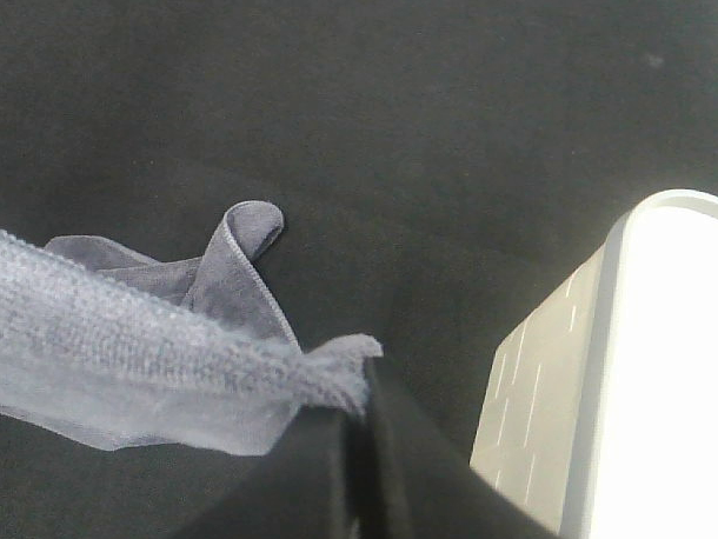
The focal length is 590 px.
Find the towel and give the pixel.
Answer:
[157, 365]

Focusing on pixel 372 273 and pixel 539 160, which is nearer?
pixel 372 273

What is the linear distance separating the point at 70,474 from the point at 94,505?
0.086 feet

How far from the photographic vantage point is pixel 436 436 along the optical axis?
8.8 centimetres

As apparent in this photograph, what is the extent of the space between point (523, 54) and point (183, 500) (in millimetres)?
534

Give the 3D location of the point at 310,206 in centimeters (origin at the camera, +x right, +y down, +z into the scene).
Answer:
(-4.2, -5.5, 50.8)

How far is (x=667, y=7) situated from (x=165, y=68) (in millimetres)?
587

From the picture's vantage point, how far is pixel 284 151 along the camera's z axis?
0.524 m

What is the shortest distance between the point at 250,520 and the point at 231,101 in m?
0.510

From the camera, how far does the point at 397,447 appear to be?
3.31 inches

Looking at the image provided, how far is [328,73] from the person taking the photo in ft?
1.855

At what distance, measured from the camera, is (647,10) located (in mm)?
696

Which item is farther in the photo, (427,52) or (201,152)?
(427,52)

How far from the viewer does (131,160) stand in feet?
1.611

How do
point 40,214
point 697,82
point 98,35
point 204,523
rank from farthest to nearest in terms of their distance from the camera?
point 697,82 → point 98,35 → point 40,214 → point 204,523

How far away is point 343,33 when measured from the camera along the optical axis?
1.931 feet

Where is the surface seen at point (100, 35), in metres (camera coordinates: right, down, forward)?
(-0.234, -0.211, 0.530)

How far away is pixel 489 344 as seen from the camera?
1.617 ft
